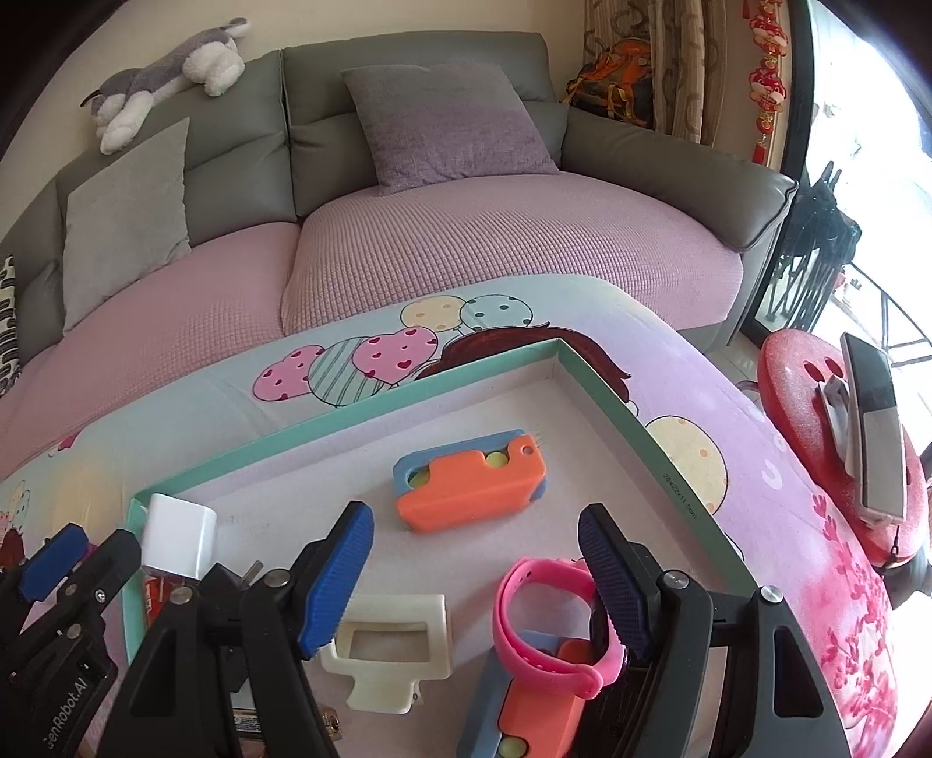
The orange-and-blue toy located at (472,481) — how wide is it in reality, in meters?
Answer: 0.039 m.
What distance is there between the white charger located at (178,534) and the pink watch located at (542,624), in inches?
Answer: 7.3 in.
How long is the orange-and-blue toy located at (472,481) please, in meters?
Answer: 0.069 m.
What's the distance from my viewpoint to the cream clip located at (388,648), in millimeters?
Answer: 112 mm.
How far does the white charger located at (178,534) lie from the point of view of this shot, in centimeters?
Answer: 13.3 cm.
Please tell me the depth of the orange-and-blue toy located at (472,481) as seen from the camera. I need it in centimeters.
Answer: 15.8 cm.
